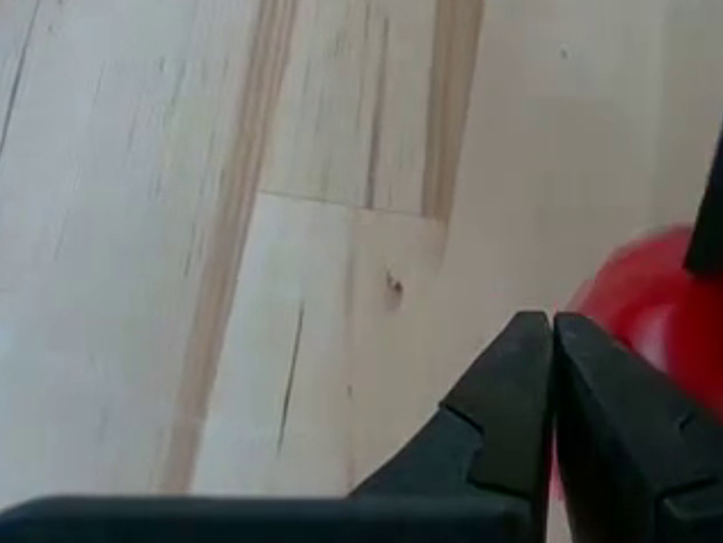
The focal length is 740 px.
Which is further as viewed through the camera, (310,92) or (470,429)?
(310,92)

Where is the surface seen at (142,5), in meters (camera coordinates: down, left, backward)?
(-0.063, 0.051, -0.182)

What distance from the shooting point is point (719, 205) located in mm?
88

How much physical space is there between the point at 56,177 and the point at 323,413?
80 mm

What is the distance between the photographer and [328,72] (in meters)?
0.174

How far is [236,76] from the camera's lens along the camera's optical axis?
0.577ft

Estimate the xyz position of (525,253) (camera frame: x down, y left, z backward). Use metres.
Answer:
(-0.004, -0.036, -0.161)

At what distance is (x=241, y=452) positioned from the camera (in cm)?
16.1

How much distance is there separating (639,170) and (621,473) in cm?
11.0

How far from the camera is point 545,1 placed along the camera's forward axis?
17.0 centimetres

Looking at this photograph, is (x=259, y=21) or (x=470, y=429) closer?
(x=470, y=429)

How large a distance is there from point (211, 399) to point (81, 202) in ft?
0.174

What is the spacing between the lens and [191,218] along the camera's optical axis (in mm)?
171

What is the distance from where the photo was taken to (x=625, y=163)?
161 mm

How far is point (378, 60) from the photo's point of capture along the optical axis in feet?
0.566

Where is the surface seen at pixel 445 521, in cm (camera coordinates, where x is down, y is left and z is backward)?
(1.2, -0.4, -3.5)

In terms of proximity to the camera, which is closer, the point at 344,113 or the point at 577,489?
the point at 577,489

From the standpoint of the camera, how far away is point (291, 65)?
6.89 inches

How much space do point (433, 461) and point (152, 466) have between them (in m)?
0.113

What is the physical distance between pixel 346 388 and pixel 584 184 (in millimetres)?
69

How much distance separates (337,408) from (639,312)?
0.077 m
